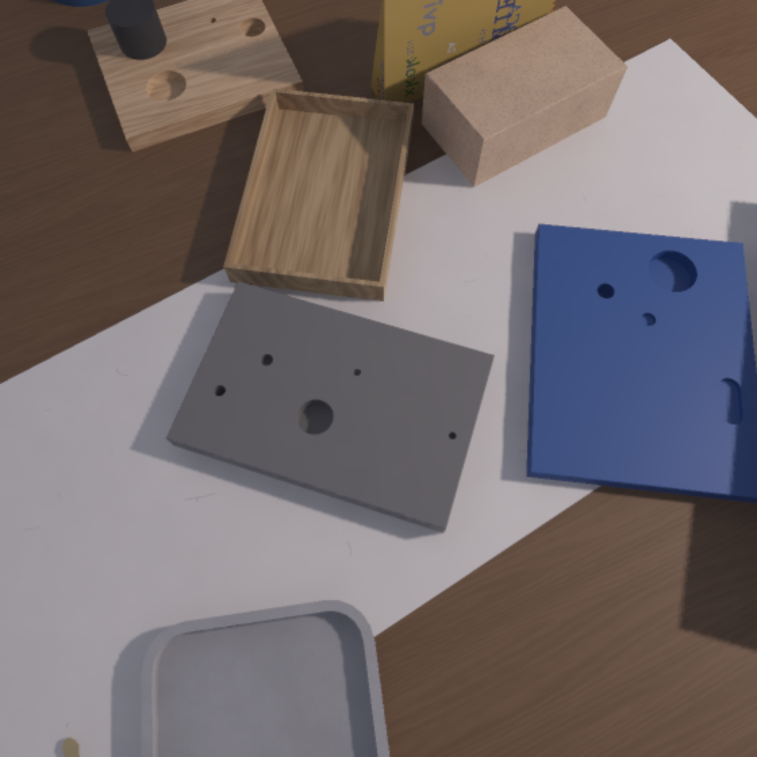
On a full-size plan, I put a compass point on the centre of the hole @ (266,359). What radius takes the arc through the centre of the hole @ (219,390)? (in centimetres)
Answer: 3
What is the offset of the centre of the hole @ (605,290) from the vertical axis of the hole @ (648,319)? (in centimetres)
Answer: 3
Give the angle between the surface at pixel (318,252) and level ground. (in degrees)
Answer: 0
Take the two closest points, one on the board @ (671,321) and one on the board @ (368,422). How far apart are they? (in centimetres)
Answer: 2
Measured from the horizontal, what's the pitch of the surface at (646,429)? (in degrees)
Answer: 0
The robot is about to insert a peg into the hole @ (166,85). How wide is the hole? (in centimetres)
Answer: 3
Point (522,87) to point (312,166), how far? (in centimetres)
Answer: 14
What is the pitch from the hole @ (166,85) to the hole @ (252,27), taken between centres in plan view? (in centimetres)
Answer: 8
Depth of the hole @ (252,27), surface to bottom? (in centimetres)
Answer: 1
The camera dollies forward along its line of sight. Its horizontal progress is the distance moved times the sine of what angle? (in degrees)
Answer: 21
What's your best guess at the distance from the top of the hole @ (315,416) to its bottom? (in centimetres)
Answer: 1
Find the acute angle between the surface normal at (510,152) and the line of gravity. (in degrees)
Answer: 90
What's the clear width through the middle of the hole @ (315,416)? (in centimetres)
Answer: 2
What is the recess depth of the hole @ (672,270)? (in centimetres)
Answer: 1
